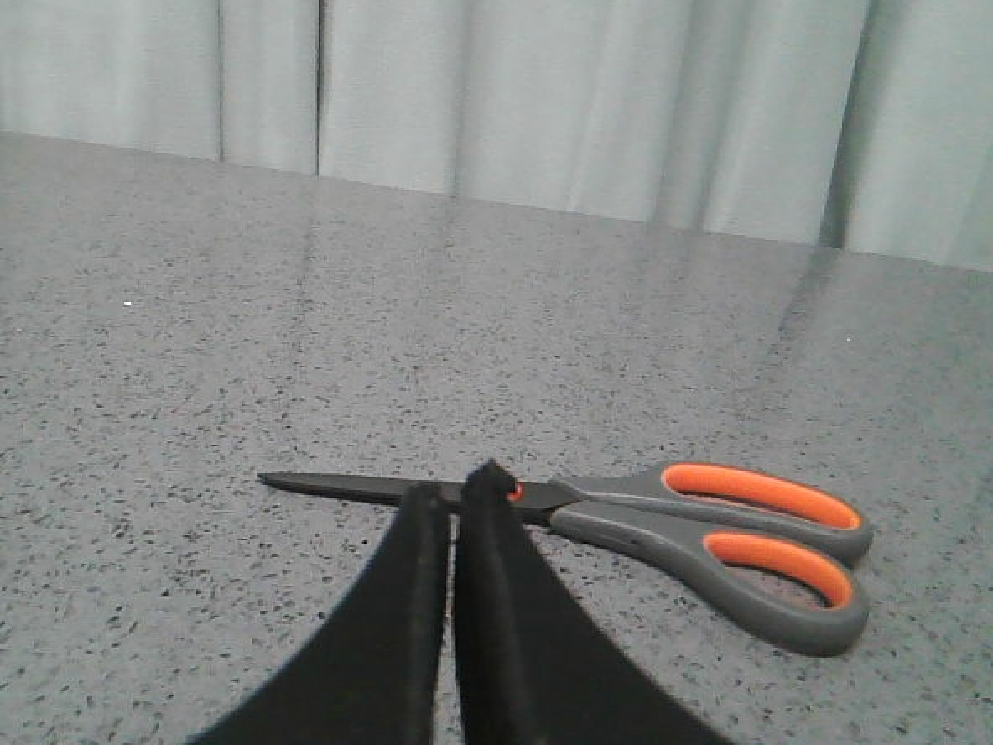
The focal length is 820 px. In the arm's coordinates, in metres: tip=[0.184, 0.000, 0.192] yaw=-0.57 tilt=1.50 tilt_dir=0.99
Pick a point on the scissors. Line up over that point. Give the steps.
Scissors: pixel (696, 519)
Spot straight below the gripper: below the image
Error right in the image ≈ 0.097 m
Error up in the image ≈ 0.131 m
Image right, in the arm's axes = (cos(yaw), sin(yaw)) = (cos(-0.57), sin(-0.57)) = (0.842, -0.540)
Image up, in the arm's axes = (-sin(yaw), cos(yaw)) = (0.540, 0.842)
Move = error right × image right + error up × image up = 0.097 × (0.842, -0.540) + 0.131 × (0.540, 0.842) = (0.152, 0.058) m
Target = tip + move = (0.184, 0.000) + (0.152, 0.058) = (0.336, 0.058) m
Distance to move = √(0.152² + 0.058²) = 0.163 m
Lined up already (within 0.02 m)? 0.163 ≥ 0.02, so no
